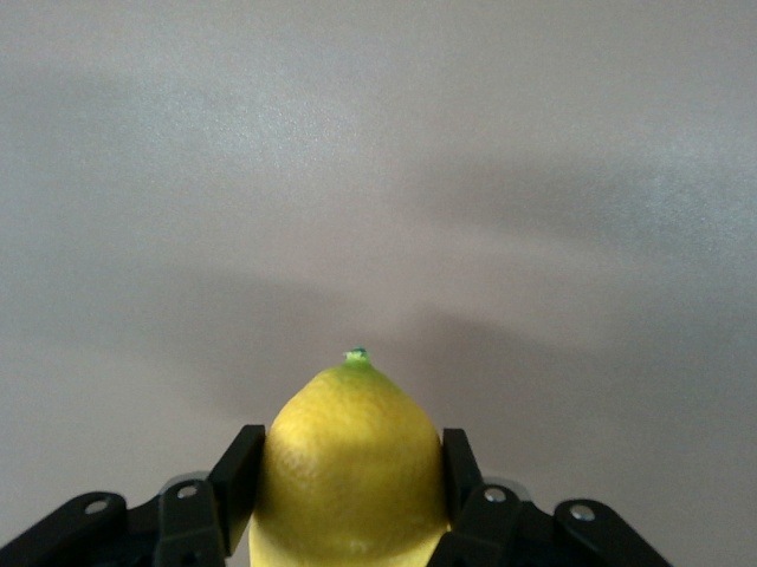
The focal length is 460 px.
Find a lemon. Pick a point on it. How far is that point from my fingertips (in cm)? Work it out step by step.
Where the fingertips would meet: pixel (353, 461), depth ≈ 16.4 cm
Lemon: pixel (350, 489), depth ≈ 12.2 cm
Forward = object depth − fingertip depth = 12.2 − 16.4 = -4.2 cm
Right of the fingertips ≈ 0.2 cm
Down from the fingertips ≈ -0.9 cm
Total distance = √(forward² + right² + down²) = √((-4.2)² + 0.2² + (-0.9)²) = 4.3 cm
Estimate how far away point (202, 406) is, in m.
0.270
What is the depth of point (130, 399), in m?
0.274
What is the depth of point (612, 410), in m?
0.244
